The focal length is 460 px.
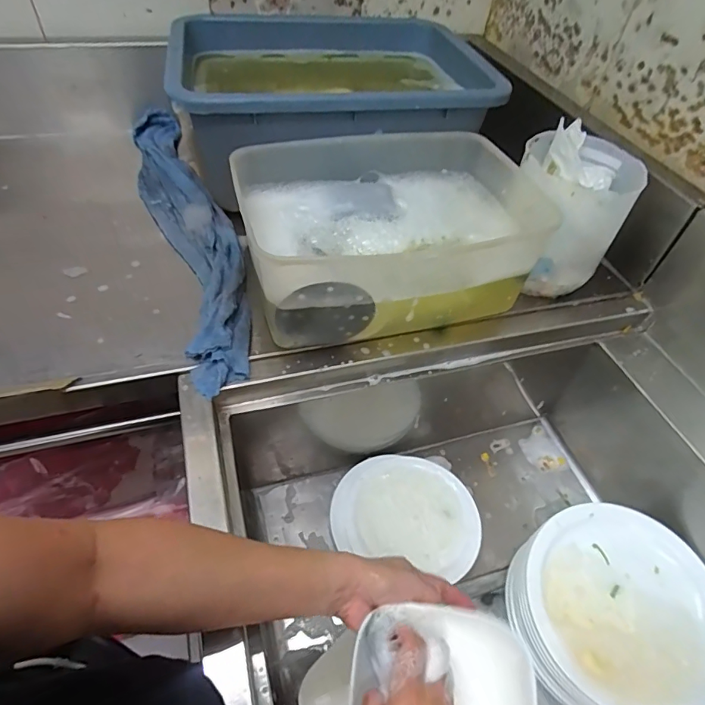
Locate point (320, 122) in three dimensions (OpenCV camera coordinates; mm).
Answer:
(-46, -322, 647)

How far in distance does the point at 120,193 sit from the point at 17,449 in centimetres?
61.5

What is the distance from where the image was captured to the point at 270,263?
17.90 inches

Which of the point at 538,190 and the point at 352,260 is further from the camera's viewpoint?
the point at 538,190

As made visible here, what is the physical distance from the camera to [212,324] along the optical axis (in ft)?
1.88

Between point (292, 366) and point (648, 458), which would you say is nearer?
point (292, 366)

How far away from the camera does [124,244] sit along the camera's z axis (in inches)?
27.98

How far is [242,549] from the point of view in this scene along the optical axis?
1.172ft

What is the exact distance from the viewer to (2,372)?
1.763ft

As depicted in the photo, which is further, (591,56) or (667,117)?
(591,56)

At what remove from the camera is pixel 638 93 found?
2.325ft

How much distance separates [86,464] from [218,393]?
16.38 inches

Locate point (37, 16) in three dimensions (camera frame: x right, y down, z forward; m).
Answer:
(-0.580, -0.618, 0.849)

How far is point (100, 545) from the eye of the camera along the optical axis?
304mm

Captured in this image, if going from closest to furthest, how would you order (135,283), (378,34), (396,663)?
(396,663), (135,283), (378,34)

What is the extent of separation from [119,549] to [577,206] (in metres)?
0.58

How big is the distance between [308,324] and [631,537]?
498mm

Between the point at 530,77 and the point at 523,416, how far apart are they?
67.6cm

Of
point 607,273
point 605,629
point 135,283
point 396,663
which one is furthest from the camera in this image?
point 607,273

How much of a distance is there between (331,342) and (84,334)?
31.0cm

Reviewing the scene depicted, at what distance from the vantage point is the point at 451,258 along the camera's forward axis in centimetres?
49.5

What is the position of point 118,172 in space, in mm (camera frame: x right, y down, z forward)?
(-500, -384, 984)

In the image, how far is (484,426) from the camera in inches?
30.80
